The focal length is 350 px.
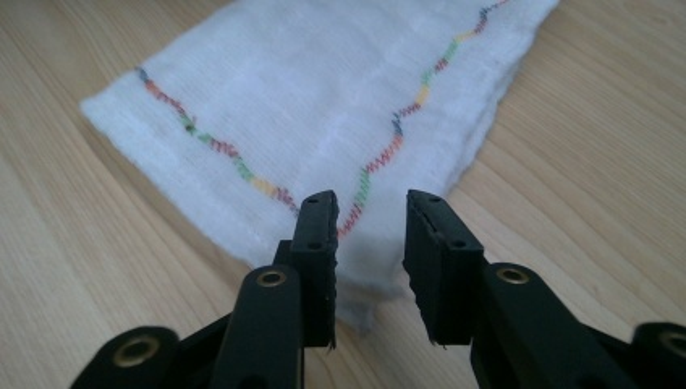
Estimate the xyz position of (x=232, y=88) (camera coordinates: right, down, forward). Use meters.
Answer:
(-0.049, -0.047, 0.156)

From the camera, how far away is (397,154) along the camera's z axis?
0.147 metres

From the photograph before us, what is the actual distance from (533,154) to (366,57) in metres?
0.093

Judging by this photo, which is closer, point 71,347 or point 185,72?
point 71,347

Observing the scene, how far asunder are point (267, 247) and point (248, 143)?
48mm

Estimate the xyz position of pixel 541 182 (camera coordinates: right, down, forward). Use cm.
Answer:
(9.0, -0.5, 15.9)

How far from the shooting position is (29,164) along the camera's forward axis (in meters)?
0.137

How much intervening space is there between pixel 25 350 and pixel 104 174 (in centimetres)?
6.4

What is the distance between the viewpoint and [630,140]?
6.93 inches

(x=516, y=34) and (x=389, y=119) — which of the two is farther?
(x=516, y=34)

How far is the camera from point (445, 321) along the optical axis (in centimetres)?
7.3

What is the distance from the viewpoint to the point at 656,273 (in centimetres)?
14.4

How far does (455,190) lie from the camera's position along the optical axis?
0.152m

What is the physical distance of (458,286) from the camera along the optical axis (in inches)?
2.81

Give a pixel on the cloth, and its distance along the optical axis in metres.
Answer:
[324,106], 0.158 metres

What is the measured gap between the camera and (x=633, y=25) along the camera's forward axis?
0.222 m

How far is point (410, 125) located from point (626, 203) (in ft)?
0.342

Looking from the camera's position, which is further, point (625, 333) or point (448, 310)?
point (625, 333)
